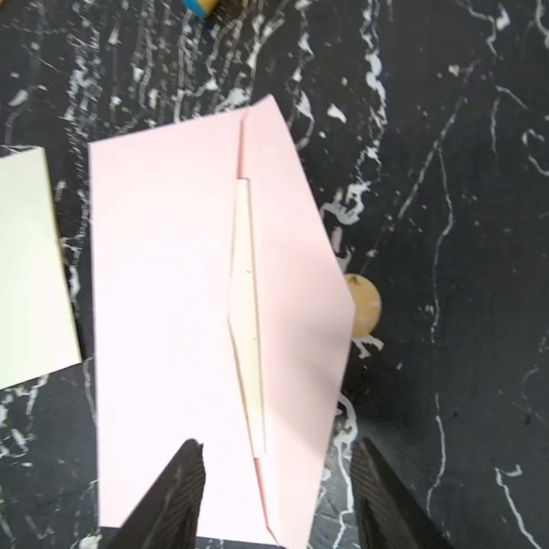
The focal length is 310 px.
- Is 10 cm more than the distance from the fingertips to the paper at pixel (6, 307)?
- no
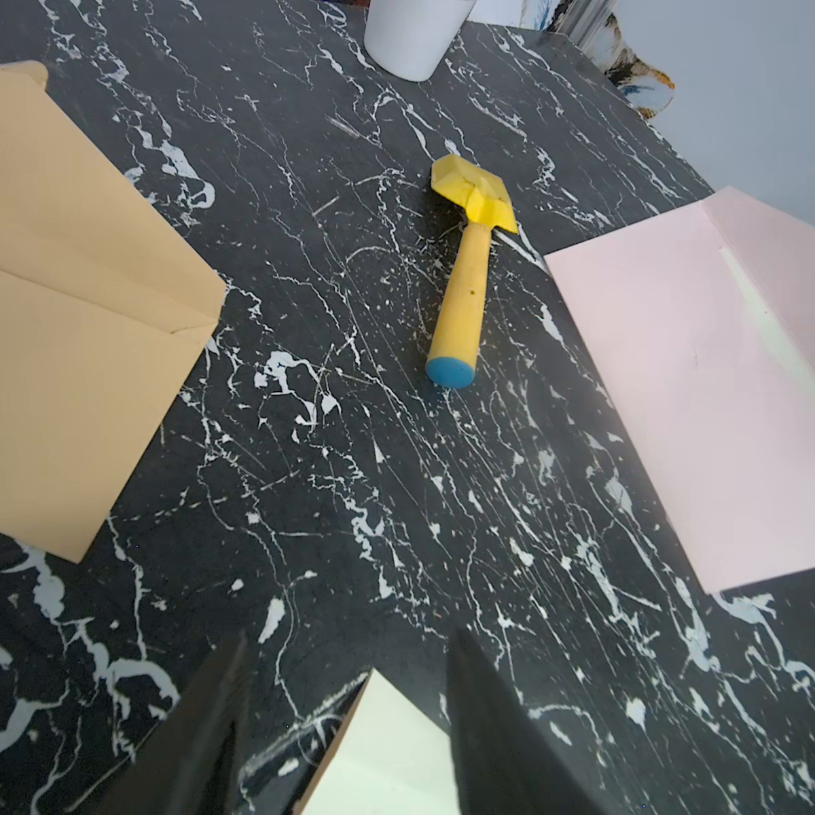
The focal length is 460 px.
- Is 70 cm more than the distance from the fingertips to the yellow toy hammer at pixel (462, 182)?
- yes
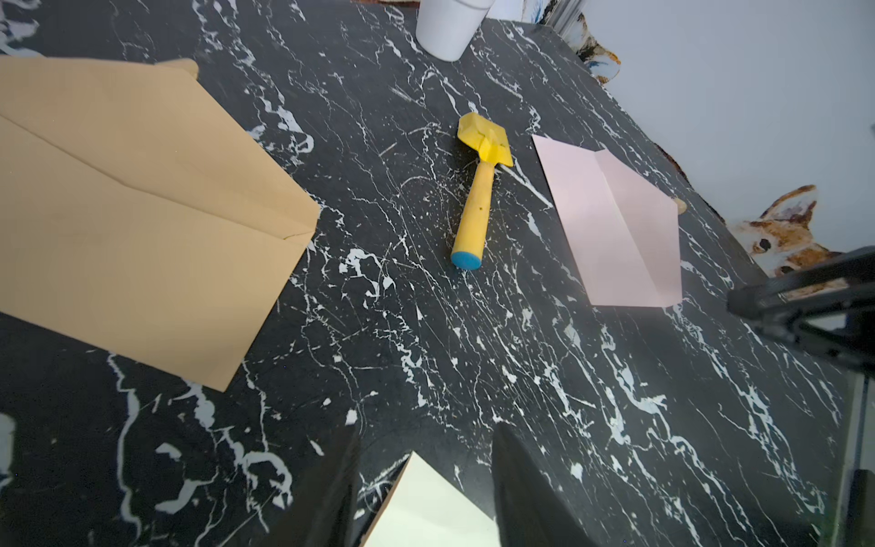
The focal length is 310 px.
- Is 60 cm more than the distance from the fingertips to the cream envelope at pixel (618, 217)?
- yes
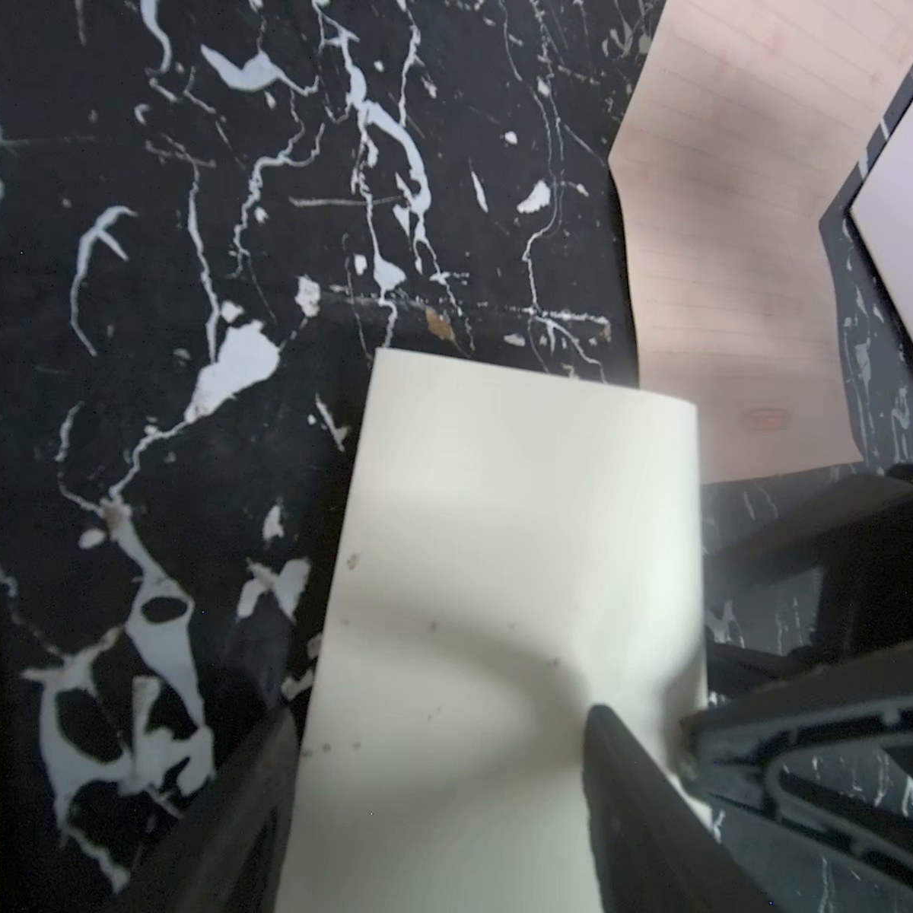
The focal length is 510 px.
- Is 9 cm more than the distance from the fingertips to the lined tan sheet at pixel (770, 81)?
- no
